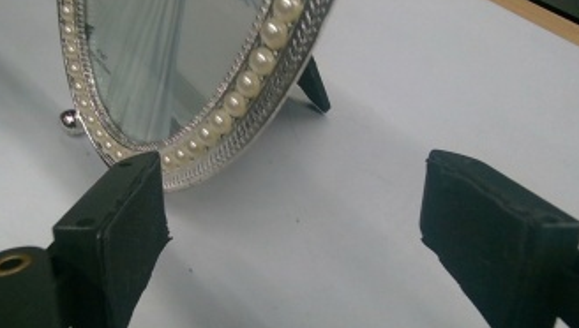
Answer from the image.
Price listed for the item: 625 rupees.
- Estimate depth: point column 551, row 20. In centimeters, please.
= 40.1
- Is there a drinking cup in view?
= No, there isn't.
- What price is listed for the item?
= 625 rupees
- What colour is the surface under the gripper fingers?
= White or pale grey
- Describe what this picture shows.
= An oval frame decorated with pearl-like beads stands on a flat surface, with two dark gripper fingers in the foreground.
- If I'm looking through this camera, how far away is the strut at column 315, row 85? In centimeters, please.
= 20.2
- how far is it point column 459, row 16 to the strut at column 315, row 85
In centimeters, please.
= 19.5
